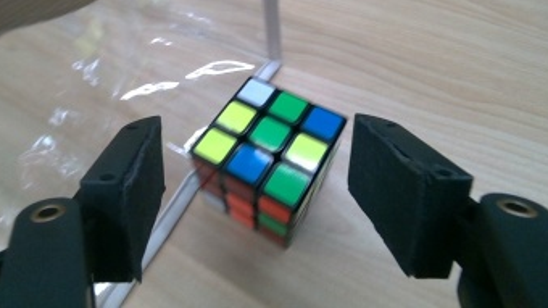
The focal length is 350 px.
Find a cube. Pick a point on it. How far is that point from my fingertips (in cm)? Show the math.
Where the fingertips would meet: pixel (254, 134), depth ≈ 11.2 cm
Cube: pixel (263, 150), depth ≈ 16.0 cm
Ahead = object depth - fingertip depth = 16.0 - 11.2 = 4.8 cm
Right of the fingertips ≈ 0.8 cm
Down from the fingertips ≈ 1.0 cm
Straight-line distance = sqrt(ahead^2 + right^2 + down^2) = sqrt(4.8^2 + 0.8^2 + 1.0^2) = 5.0 cm
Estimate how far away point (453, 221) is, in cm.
6.9
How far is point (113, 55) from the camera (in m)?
0.29
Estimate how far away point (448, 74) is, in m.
0.25
